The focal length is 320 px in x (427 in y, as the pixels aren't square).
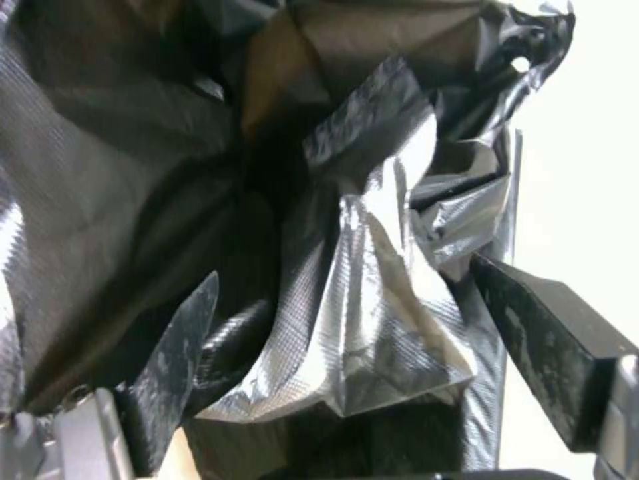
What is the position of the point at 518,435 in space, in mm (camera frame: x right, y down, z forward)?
(150, 109, 243)

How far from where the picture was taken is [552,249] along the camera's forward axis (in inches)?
9.35

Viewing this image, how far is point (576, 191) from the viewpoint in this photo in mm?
233

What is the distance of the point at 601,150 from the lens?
8.98 inches

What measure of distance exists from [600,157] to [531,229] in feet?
0.18

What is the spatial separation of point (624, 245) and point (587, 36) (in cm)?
11.5

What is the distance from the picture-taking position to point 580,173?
233 mm

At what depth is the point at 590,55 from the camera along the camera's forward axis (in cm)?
23.3

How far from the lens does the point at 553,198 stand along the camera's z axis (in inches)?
9.38

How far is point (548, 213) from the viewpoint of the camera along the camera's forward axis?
239 millimetres

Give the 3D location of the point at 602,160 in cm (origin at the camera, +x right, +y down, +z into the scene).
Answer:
(20.0, -4.4, 22.8)

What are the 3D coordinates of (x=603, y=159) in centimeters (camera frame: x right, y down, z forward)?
(20.1, -4.5, 22.8)

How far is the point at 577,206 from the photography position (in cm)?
23.2

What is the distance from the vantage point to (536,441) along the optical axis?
241 mm
